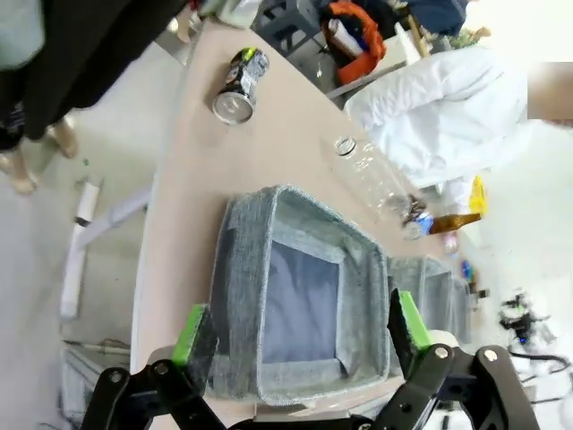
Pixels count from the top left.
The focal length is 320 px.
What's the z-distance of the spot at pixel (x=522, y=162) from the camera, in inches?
98.3 in.

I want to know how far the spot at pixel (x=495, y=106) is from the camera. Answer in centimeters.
77.0 cm.

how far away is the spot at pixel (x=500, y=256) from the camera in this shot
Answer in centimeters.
281.9 cm.

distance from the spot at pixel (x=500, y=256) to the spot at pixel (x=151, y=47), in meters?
3.430 m.

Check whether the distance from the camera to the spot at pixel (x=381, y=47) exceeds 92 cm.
Yes.

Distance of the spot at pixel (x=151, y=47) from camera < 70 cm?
No.

